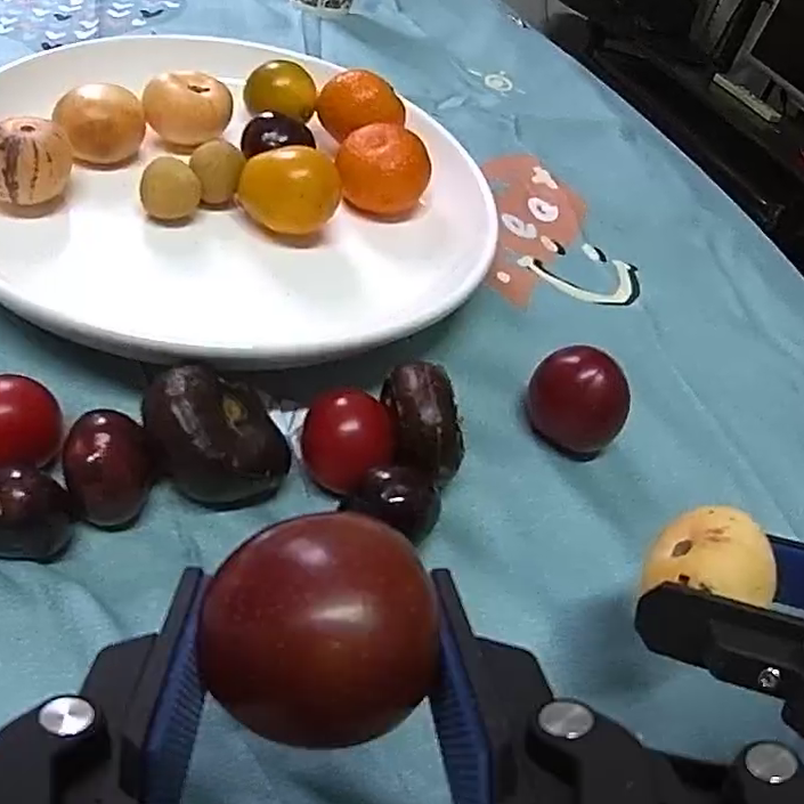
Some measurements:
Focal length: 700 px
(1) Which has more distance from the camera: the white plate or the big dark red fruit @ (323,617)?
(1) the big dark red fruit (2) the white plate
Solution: (2) the white plate
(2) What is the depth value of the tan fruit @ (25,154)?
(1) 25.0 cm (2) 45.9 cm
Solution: (1) 25.0 cm
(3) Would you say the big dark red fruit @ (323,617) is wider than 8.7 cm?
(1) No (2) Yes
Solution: (1) No
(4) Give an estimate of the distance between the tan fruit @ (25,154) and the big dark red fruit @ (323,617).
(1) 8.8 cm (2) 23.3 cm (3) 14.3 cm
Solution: (2) 23.3 cm
